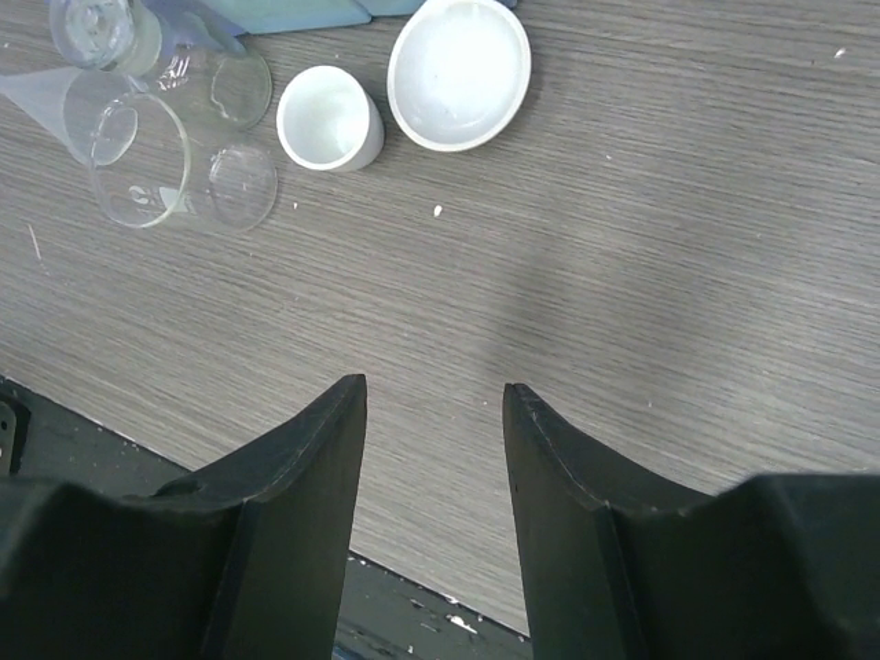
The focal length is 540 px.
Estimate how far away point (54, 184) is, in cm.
34.1
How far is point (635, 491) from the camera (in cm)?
7.2
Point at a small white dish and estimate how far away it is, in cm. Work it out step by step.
Position in the image: (459, 69)
Endpoints: (388, 76), (530, 76)
Size in pixels = 530 - 388 = 142 px
True size ≈ 6.4 cm
Depth = focal length * true size / size in pixels = 540 * 6.4 / 142 = 24.3 cm
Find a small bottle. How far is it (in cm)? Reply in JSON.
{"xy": [197, 68], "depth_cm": 27.8}
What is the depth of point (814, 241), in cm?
21.5
